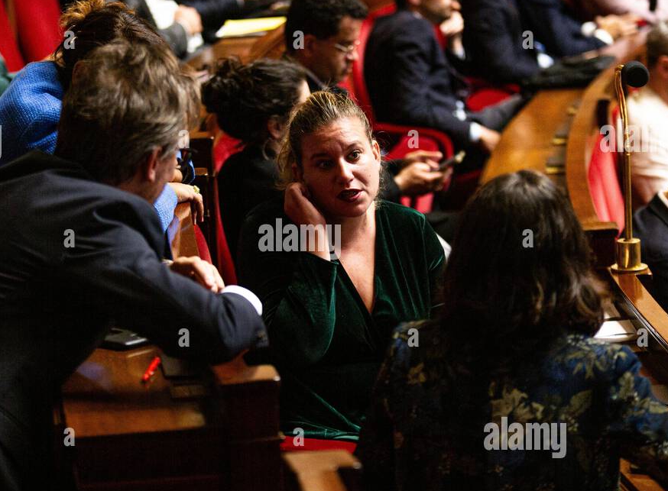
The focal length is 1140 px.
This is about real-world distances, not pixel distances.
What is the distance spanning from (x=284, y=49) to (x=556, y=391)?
98.9 inches

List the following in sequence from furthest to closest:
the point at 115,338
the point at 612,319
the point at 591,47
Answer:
the point at 591,47
the point at 612,319
the point at 115,338

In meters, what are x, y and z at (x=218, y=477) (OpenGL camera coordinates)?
(-0.14, -0.27, -1.32)

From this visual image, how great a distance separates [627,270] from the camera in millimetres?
2154

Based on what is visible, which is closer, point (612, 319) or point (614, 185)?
point (612, 319)

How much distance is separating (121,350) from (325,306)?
1.13 feet

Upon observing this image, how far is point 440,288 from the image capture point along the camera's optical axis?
4.35ft

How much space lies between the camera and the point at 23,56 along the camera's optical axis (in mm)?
3845

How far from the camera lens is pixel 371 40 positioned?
3.99 metres

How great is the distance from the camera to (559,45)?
4.84m

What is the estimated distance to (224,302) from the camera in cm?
133

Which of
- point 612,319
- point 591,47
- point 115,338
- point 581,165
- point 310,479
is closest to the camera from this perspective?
point 310,479

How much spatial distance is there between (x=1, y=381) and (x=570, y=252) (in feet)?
2.15

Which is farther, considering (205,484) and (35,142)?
(35,142)

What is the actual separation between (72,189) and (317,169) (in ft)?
2.12

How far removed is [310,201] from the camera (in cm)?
185

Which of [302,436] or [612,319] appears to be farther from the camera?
[612,319]

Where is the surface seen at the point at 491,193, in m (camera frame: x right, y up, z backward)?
(0.17, 0.06, -1.27)

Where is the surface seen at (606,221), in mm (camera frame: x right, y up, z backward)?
(543, 47, -2289)

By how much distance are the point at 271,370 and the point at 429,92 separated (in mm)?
2748

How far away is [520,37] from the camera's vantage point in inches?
180

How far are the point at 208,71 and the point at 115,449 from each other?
219 centimetres

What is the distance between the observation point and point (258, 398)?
129cm
